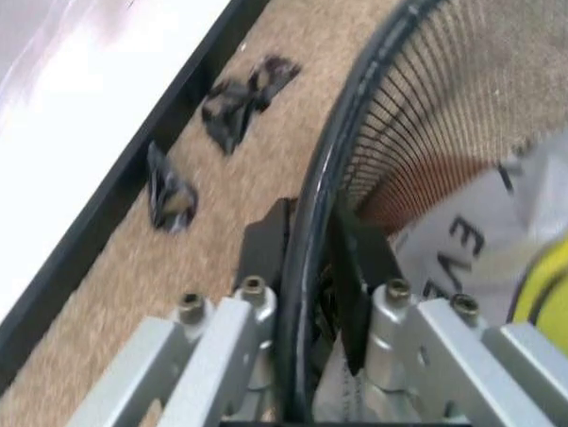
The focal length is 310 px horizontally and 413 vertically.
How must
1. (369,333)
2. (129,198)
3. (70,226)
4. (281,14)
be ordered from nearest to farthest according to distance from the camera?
(369,333), (70,226), (129,198), (281,14)

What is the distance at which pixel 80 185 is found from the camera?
0.267m

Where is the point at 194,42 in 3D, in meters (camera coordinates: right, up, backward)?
(-0.092, 0.132, -0.317)

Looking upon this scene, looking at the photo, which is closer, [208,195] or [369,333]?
[369,333]

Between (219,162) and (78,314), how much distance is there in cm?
19.0

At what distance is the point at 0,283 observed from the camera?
241mm

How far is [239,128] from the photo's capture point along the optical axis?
1.216 ft

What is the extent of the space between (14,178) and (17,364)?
16.4 cm

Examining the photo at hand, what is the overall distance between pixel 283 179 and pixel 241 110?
85 millimetres

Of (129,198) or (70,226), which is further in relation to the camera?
(129,198)

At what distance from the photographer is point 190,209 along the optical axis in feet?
1.132

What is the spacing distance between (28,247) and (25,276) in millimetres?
23

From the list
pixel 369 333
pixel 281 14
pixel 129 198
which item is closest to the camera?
pixel 369 333

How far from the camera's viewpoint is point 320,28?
1.334ft

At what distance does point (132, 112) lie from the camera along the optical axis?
0.283 metres

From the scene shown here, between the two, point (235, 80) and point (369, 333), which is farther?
point (235, 80)

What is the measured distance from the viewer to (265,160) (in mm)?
363

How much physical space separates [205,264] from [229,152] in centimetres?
10.3

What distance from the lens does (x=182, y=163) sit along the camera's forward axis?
0.358 meters

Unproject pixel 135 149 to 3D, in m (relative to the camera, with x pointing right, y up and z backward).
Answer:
(-0.150, 0.048, -0.308)

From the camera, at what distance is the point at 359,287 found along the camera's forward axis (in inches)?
3.59

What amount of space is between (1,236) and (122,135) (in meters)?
0.108

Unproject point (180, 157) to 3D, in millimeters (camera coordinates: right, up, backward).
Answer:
(-121, 49, -360)
